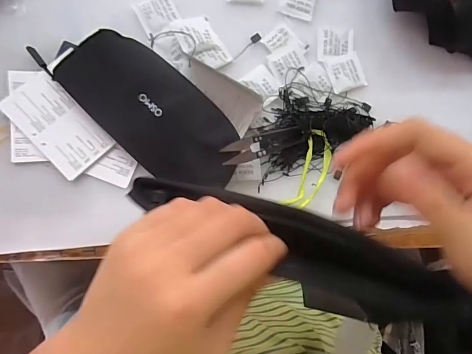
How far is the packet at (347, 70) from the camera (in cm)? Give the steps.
Edges: (340, 55), (351, 90)
Real size ≈ 4.0 cm
Size in pixels = √((351 - 340)² + (90 - 55)²) = 37 px
Focal length ≈ 360 px
Distance = focal length × real size / size in pixels = 360 × 4.0 / 37 = 38.9 cm
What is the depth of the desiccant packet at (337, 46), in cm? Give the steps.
Edges: (317, 44), (353, 44)
Real size ≈ 4.0 cm
Size in pixels = 353 - 317 = 36 px
Distance = focal length × real size / size in pixels = 360 × 4.0 / 36 = 40.0 cm
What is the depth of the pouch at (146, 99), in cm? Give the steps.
Edges: (65, 42), (224, 188)
Real size ≈ 20.5 cm
Size in pixels = √((224 - 65)² + (188 - 42)²) = 216 px
Distance = focal length × real size / size in pixels = 360 × 20.5 / 216 = 34.2 cm
